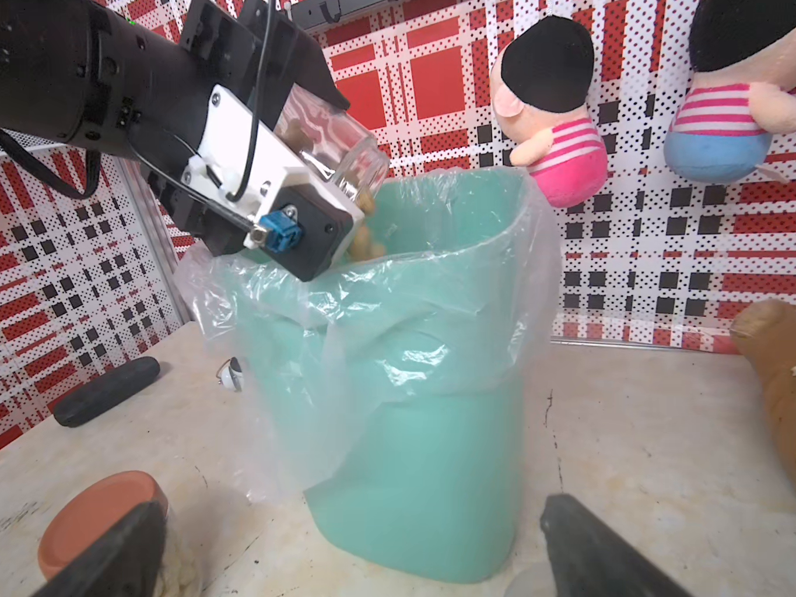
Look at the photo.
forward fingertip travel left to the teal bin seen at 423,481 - 12 centimeters
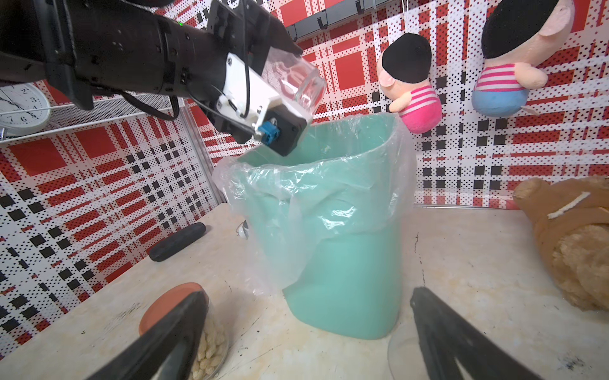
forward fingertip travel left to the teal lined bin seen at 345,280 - 12 centimeters
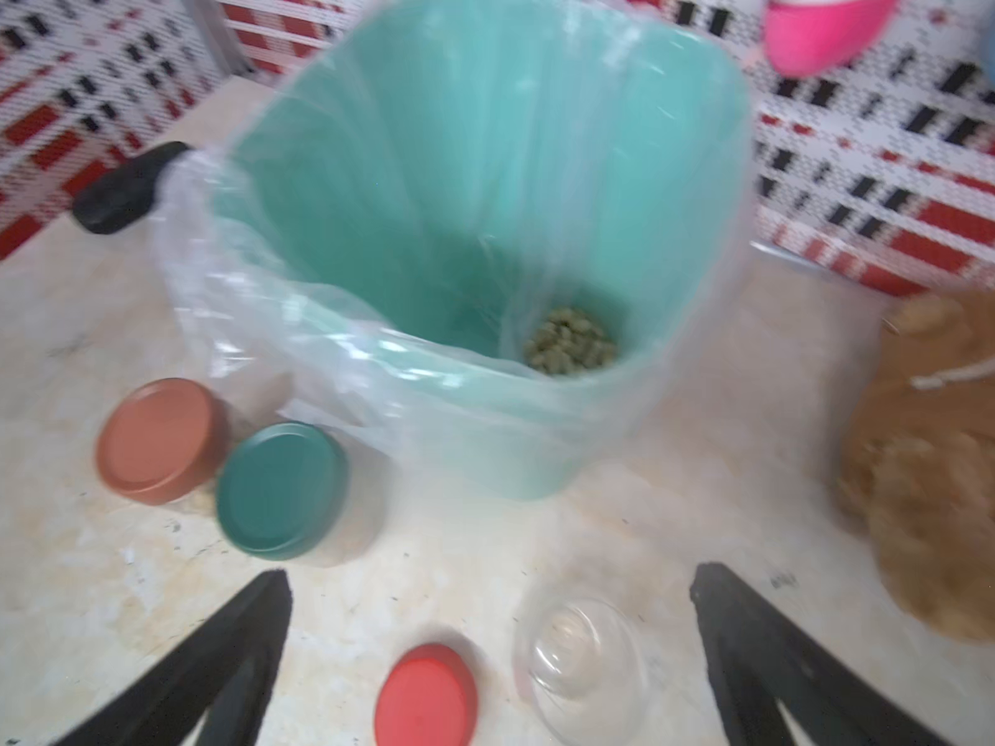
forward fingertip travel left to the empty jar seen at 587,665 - 12 centimeters
